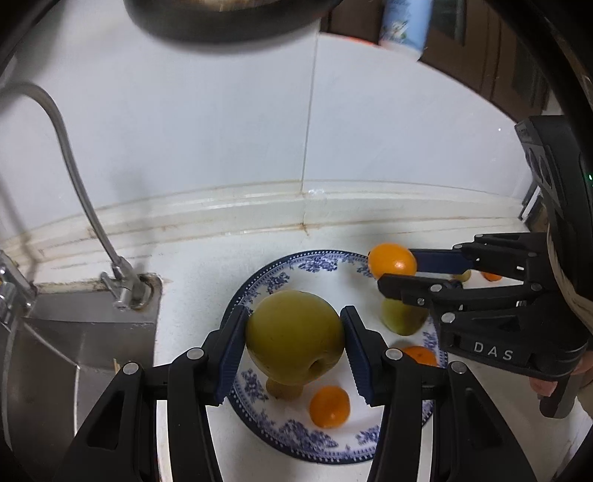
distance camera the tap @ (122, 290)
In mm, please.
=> About 184 millimeters.
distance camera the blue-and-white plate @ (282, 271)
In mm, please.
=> About 239 millimeters.
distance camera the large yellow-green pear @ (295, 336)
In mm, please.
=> About 90 millimeters.
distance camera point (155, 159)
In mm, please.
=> About 215 millimeters.
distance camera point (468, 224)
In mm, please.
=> About 375 millimeters.
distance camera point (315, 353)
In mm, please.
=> About 89 millimeters.
